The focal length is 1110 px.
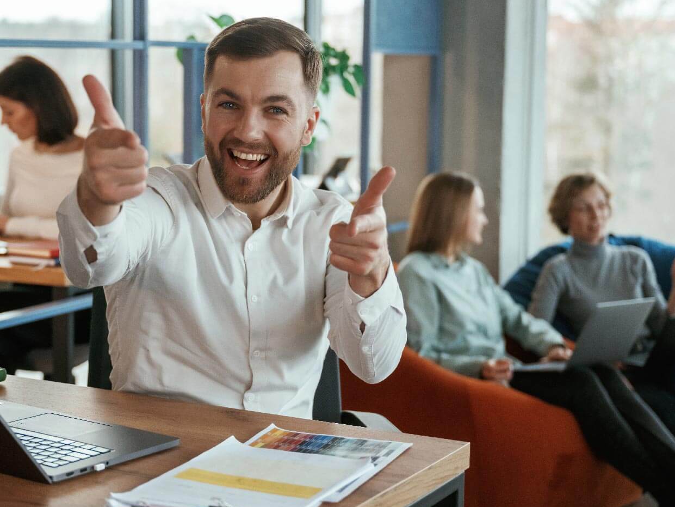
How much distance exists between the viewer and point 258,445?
146 centimetres

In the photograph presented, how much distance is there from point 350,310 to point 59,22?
4.35 m

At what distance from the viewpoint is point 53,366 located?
308cm

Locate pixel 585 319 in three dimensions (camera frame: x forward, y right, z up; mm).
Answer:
(4076, 901, -240)

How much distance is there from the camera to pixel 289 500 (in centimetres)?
123

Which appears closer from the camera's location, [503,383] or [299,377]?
[299,377]

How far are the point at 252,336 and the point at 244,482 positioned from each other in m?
0.59

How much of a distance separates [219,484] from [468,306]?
2.34m

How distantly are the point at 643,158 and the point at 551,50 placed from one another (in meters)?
0.66

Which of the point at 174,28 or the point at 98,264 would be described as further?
the point at 174,28

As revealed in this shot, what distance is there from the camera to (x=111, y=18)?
18.8 ft

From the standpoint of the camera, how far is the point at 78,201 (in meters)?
1.58

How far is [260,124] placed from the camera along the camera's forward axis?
189 centimetres

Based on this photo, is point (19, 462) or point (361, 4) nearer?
point (19, 462)

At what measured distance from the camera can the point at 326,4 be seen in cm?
555

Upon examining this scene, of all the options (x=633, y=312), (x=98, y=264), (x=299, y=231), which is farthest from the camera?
(x=633, y=312)

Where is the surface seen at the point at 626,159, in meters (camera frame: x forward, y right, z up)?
(5.23, 1.35, 0.44)

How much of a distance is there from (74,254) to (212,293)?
327mm

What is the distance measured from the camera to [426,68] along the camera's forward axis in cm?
526

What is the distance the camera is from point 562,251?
4477 millimetres

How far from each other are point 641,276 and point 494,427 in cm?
129

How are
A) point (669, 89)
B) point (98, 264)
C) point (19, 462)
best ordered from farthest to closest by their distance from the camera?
point (669, 89) > point (98, 264) > point (19, 462)

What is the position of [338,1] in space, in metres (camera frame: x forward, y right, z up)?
(5.56, 0.00, 1.26)
